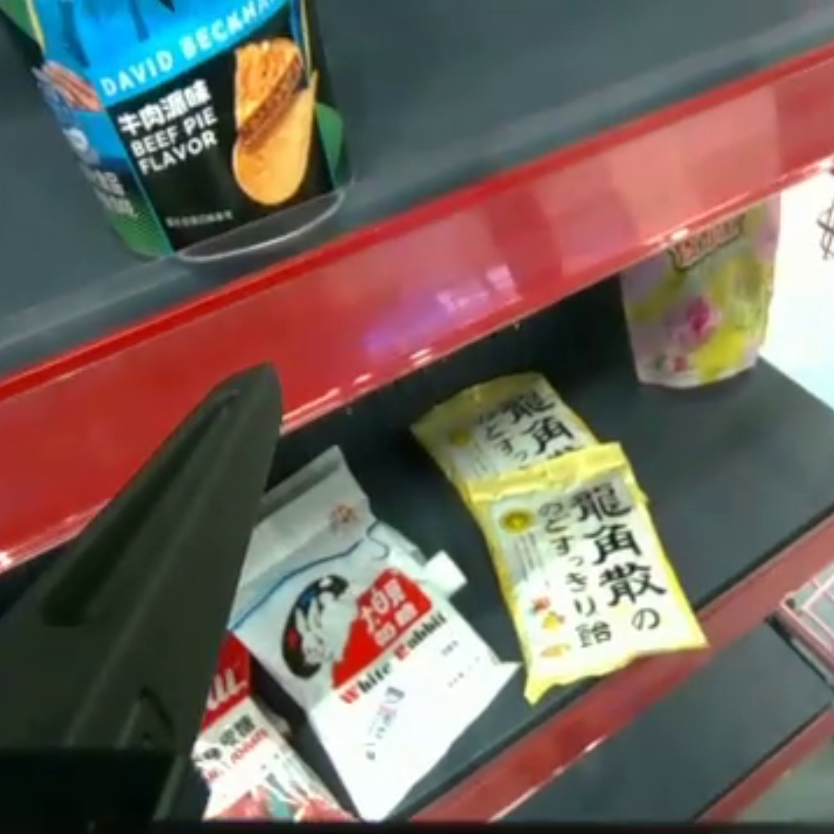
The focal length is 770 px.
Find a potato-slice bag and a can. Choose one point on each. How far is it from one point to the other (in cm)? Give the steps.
Potato-slice bag: pixel (599, 609), depth ≈ 56.2 cm
Can: pixel (185, 87), depth ≈ 16.8 cm
Gap in the image plane ≈ 24.5 cm
Depth gap = 56.2 − 16.8 = 39.4 cm
Total distance = √(gap in the image plane² + depth gap²) = √(24.5² + 39.4²) = 46.4 cm
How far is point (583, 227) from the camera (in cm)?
23.6
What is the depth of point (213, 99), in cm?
17.1
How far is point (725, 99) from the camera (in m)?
0.25
